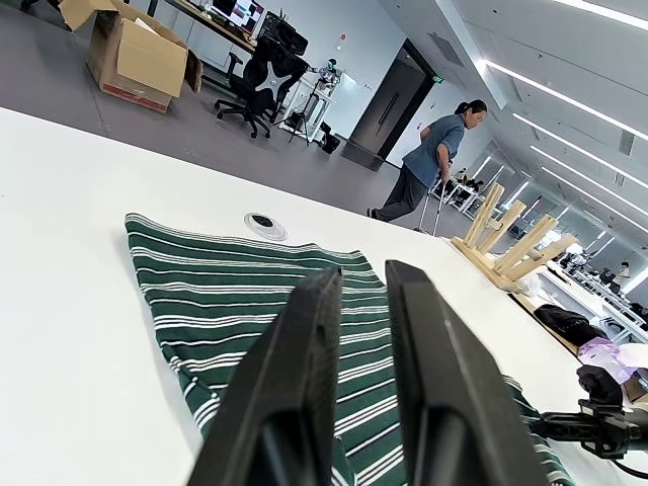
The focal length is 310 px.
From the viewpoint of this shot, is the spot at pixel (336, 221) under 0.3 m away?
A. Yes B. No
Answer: B.
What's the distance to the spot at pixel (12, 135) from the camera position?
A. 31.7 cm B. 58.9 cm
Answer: A.
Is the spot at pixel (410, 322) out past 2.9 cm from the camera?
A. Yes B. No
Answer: A.
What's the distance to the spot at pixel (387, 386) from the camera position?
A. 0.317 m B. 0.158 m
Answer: A.
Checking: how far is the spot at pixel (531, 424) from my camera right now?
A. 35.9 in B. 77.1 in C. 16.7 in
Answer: C.
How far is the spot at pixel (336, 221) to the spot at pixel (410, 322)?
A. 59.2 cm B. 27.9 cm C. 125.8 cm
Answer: A.
